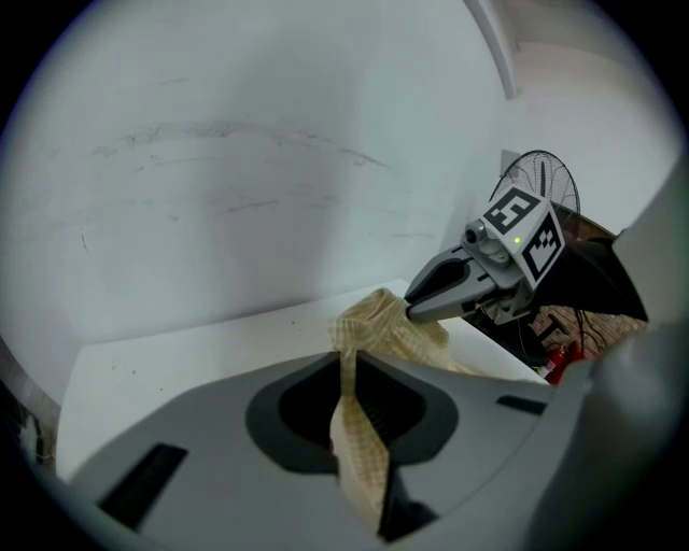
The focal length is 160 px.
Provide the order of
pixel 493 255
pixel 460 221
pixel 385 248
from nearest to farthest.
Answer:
1. pixel 493 255
2. pixel 385 248
3. pixel 460 221

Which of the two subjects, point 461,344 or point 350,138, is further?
point 461,344

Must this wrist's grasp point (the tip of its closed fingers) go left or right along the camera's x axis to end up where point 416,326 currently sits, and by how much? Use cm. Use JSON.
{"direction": "right", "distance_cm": 7.2}

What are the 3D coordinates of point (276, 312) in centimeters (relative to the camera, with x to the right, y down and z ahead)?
(-13.4, 7.1, 29.4)

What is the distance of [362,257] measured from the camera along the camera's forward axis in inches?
14.84

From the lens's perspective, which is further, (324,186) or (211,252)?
(324,186)

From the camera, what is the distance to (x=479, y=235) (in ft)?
0.470

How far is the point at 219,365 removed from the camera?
17.9cm

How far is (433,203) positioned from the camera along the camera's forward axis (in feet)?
1.454

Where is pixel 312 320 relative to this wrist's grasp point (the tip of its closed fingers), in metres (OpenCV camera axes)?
(-0.070, 0.031, 0.187)

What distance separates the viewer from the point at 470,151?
432 millimetres

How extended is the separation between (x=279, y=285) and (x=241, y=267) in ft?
0.254

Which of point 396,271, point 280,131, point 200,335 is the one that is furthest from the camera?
point 396,271

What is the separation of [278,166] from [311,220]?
0.099 meters

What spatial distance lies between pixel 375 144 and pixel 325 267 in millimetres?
256

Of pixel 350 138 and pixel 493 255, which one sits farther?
pixel 350 138

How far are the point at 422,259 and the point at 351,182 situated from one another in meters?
0.414

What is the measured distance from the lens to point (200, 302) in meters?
0.210

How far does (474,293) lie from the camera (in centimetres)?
14.0

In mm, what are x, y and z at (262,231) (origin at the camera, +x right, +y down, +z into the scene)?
(-126, -67, 224)

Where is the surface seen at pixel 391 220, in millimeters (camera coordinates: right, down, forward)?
(110, -135, 371)

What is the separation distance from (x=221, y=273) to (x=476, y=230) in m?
0.344

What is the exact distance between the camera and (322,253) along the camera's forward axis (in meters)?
0.309

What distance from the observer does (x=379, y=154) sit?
0.261m

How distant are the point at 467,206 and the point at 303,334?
0.849 m

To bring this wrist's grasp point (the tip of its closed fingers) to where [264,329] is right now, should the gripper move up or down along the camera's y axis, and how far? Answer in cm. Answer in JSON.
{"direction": "down", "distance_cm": 3.9}

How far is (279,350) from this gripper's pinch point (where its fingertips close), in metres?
0.173
